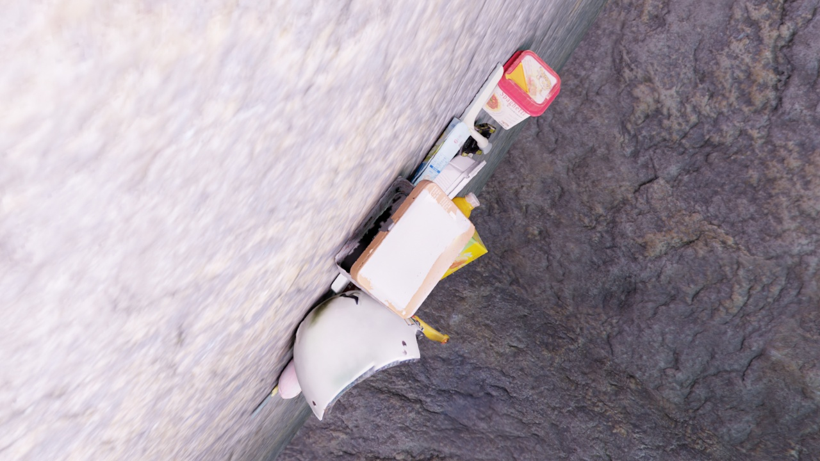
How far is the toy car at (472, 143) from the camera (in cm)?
126.9
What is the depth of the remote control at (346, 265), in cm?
102.3
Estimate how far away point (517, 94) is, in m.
1.12
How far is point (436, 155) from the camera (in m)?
1.00
